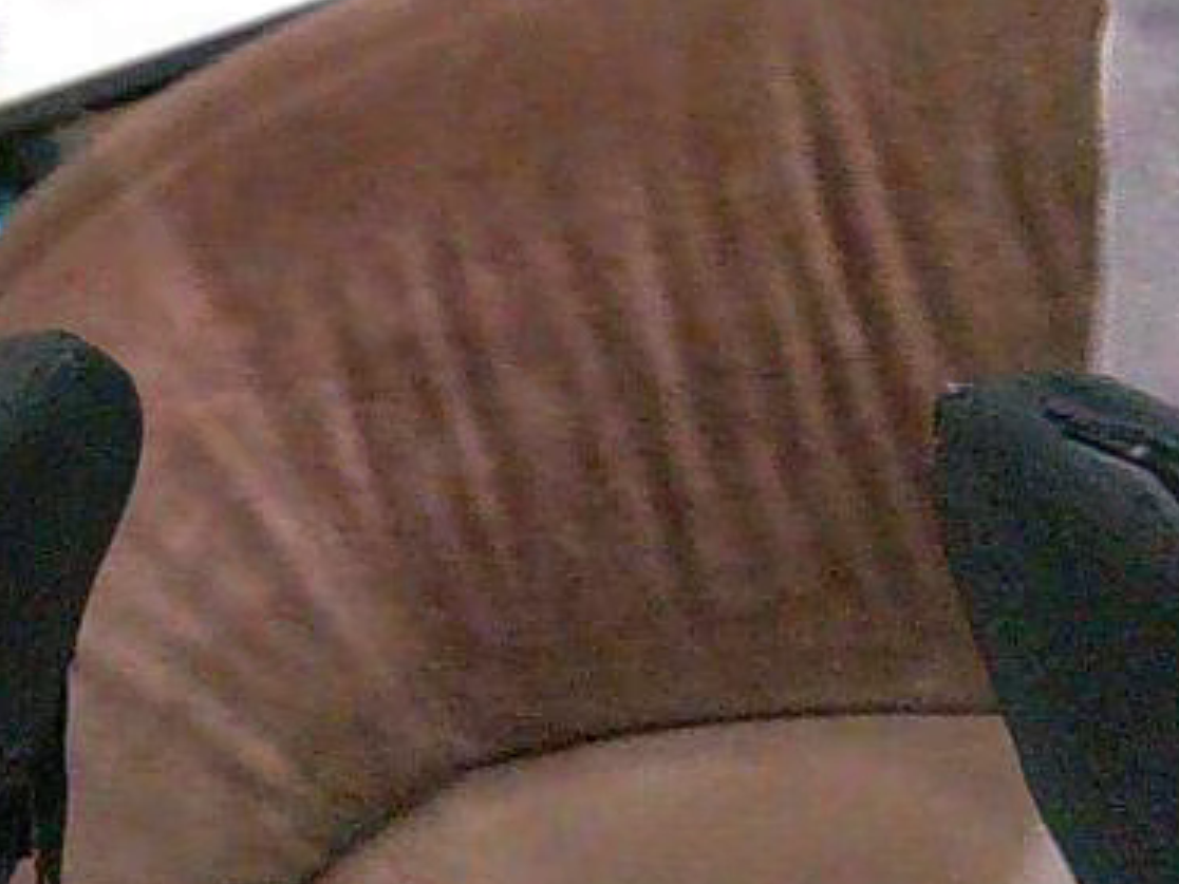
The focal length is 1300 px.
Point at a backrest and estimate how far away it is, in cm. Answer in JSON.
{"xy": [546, 286], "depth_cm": 58.1}
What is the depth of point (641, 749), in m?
0.644
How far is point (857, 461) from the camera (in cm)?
56.3
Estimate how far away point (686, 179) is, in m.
0.565
